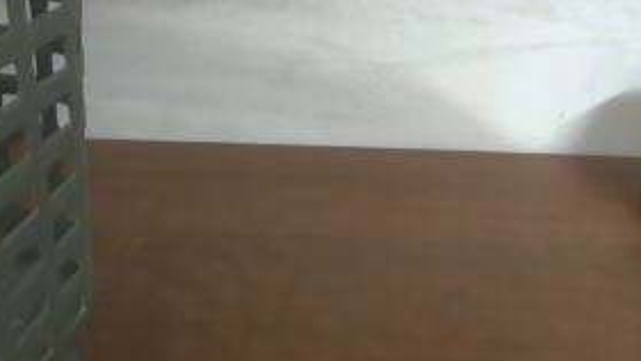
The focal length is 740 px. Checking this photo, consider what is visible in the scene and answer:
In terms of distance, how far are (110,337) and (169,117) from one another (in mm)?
282

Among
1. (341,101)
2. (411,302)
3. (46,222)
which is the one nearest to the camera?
(46,222)

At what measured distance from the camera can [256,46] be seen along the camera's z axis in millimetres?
614

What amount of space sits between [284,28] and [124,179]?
0.570 feet

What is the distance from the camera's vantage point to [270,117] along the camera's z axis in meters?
0.64

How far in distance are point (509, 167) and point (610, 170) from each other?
0.261 feet

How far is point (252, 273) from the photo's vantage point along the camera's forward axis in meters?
0.46

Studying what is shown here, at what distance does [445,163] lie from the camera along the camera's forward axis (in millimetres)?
606

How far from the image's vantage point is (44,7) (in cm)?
26.2

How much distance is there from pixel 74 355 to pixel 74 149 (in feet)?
0.34

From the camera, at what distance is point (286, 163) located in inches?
23.97

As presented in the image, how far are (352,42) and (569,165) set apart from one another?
0.20 metres

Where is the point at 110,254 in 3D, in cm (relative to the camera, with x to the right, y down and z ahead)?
(-13.6, 4.9, 48.1)

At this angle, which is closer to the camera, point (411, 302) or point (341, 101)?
point (411, 302)

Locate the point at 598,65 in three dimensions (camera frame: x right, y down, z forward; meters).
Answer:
(0.220, -0.090, 0.591)

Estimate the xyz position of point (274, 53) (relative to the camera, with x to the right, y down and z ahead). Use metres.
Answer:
(-0.037, -0.102, 0.615)

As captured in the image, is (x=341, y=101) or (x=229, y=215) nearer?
(x=229, y=215)

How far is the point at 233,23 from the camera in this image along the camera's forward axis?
609 millimetres

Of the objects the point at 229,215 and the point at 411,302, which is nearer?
the point at 411,302

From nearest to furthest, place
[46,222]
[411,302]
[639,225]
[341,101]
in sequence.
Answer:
[46,222] → [411,302] → [639,225] → [341,101]

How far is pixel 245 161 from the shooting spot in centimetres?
61.4

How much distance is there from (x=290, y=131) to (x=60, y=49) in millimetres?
375

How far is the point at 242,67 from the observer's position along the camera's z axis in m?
0.62
